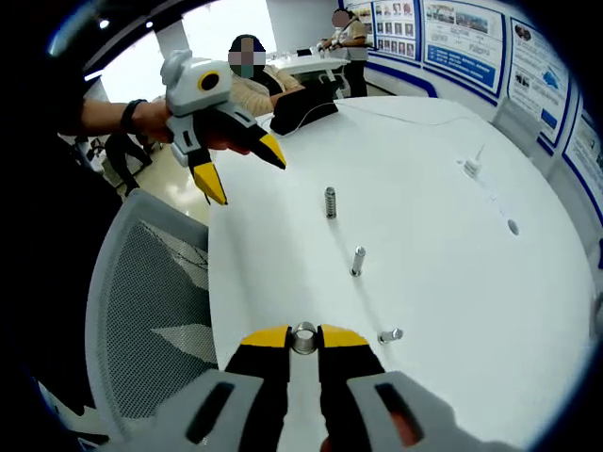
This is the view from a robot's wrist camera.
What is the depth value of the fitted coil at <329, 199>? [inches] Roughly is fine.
About 11in.

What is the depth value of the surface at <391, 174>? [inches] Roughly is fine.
About 14in.

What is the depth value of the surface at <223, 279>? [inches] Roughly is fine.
About 11in.

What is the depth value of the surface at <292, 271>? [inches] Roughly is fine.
About 11in.

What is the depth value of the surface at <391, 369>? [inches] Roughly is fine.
About 7in.

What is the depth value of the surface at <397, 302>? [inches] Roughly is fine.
About 9in.

